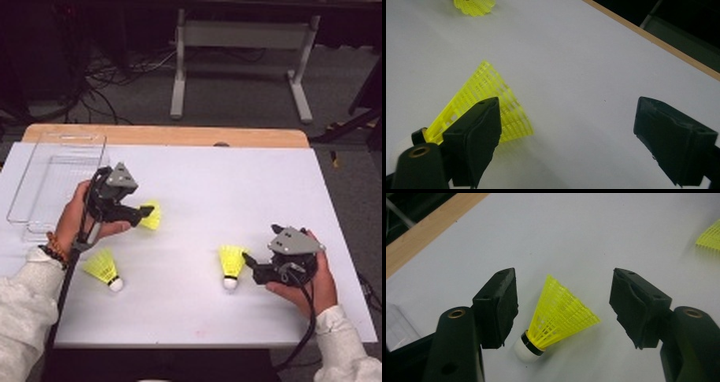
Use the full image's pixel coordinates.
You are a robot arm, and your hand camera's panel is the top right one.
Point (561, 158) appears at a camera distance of 14.4 cm.
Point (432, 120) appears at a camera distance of 13.7 cm.
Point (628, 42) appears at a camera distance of 31.6 cm.
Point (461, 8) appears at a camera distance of 23.6 cm.
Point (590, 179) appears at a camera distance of 14.0 cm.
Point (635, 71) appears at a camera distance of 25.9 cm.
